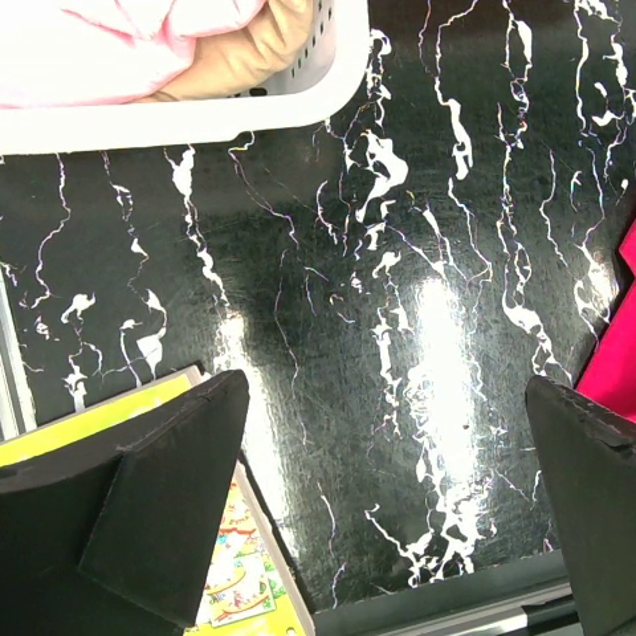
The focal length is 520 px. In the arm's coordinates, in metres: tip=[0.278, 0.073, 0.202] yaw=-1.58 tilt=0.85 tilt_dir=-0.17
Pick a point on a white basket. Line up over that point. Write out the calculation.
White basket: at (88, 126)
Going straight down, the gripper lands at: (337, 343)
Offset right in the image ≈ -0.110 m
Offset up in the image ≈ 0.094 m
Image right, in the arm's axes = (cos(yaw), sin(yaw)) = (cos(-1.58), sin(-1.58)) = (-0.009, -1.000)
Image up, in the arm's axes = (-sin(yaw), cos(yaw)) = (1.000, -0.009)
Move = offset right · image right + offset up · image up = -0.110 · (-0.009, -1.000) + 0.094 · (1.000, -0.009) = (0.095, 0.109) m
Goal = tip + move = (0.278, 0.073) + (0.095, 0.109) = (0.373, 0.182) m
Length of the move = √(0.095² + 0.109²) = 0.145 m
Lined up already (within 0.02 m)? 0.145 ≥ 0.02, so no
